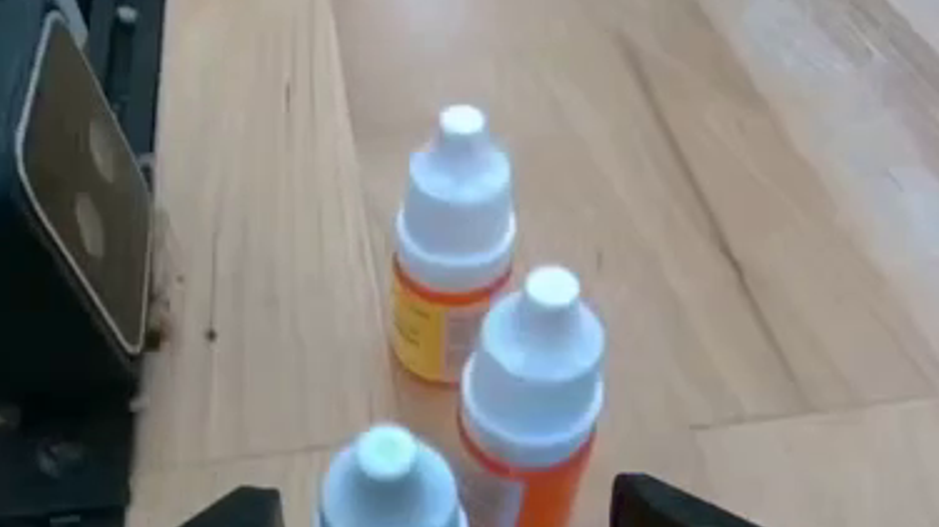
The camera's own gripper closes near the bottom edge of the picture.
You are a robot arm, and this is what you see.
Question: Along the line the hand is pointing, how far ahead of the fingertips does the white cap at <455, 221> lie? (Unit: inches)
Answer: approx. 0.6 inches

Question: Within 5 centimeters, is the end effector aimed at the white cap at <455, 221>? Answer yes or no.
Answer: yes

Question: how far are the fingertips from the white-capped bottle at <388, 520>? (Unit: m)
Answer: approx. 0.033 meters

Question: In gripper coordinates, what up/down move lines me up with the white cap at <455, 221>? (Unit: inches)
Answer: 1.4 inches up

